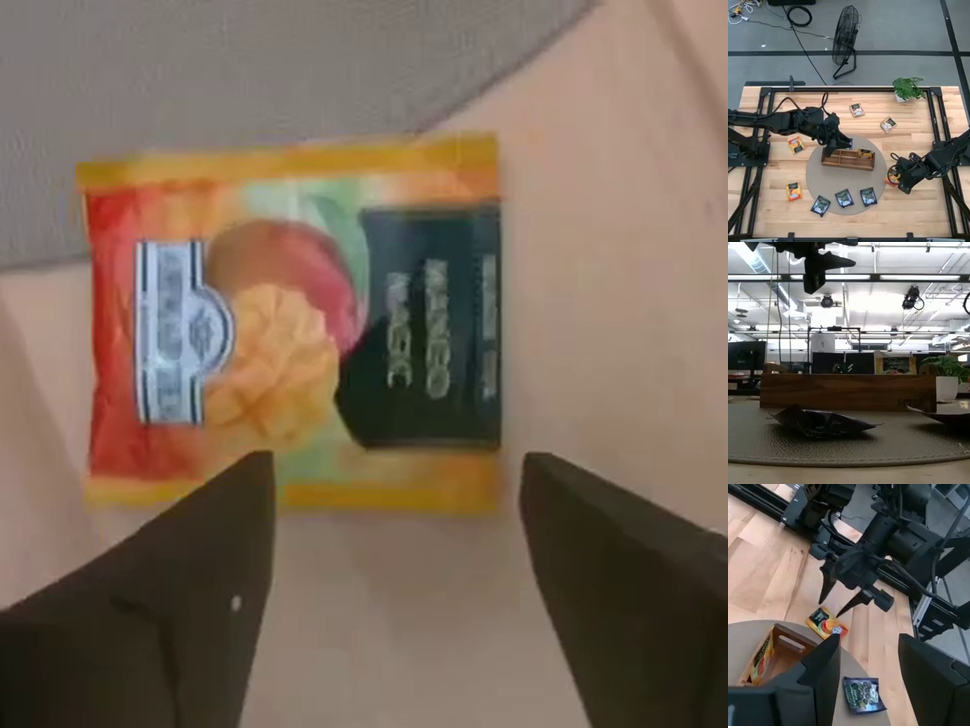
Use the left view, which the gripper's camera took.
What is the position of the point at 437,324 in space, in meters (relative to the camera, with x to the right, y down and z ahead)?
(0.013, -0.007, 0.113)

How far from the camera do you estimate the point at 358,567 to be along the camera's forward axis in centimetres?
12.0

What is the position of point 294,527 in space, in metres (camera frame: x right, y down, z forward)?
(-0.013, 0.030, 0.122)

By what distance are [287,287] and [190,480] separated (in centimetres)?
3.9

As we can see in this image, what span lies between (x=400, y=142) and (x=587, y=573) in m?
0.08

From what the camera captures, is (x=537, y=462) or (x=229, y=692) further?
(x=537, y=462)

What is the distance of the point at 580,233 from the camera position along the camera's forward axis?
11.6 centimetres

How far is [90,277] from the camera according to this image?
12.6 centimetres

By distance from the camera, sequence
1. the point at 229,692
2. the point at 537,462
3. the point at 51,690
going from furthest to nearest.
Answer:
1. the point at 537,462
2. the point at 229,692
3. the point at 51,690

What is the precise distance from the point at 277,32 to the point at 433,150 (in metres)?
0.04

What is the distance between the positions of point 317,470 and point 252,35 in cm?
8.1

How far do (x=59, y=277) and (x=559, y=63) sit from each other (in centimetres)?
10.2

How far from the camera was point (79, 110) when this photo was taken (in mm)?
125

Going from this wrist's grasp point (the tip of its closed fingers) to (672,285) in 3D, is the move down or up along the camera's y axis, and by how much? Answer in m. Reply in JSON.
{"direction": "up", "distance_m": 0.033}

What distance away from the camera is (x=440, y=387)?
0.11 metres

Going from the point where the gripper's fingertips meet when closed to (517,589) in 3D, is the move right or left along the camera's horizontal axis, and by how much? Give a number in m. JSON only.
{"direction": "right", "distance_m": 0.020}

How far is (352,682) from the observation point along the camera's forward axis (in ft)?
0.39

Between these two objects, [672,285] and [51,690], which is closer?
[51,690]

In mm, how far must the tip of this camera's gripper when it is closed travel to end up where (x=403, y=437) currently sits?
8

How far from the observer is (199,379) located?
11.7 cm

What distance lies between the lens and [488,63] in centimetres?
11.6

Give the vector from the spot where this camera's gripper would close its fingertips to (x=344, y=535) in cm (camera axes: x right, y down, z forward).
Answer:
(-1.1, 1.2, 1.1)

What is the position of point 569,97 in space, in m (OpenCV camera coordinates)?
(0.036, -0.047, 0.116)

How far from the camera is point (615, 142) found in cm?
11.5

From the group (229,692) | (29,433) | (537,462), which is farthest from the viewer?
(29,433)

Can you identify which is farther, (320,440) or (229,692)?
(320,440)
